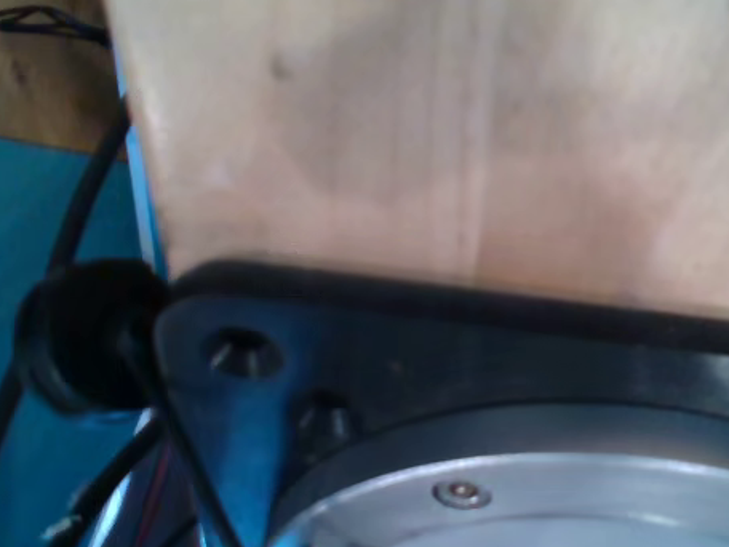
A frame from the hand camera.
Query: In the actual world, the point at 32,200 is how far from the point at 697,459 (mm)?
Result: 1207 mm.
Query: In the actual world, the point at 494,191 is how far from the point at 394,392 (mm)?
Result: 37 mm.
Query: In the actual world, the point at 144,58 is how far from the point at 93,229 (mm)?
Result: 1163 mm.
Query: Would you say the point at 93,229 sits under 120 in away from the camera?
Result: Yep.
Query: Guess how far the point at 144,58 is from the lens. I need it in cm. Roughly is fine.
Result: 11 cm.
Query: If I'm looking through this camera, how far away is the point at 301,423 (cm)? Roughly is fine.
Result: 15 cm.
